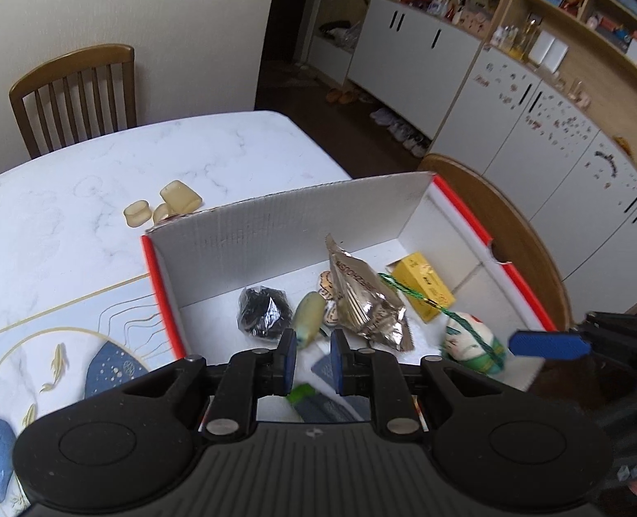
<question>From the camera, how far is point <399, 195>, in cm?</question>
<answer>The depth is 30.5cm.</answer>
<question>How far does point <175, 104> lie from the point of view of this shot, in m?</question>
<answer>About 1.019m.</answer>
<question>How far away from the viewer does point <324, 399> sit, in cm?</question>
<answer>20.3cm from the camera.</answer>
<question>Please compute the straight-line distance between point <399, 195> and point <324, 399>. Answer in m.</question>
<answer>My estimate is 0.209m.</answer>
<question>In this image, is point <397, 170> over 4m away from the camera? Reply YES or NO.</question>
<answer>NO</answer>
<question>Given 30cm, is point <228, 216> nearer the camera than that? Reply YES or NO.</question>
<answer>YES</answer>
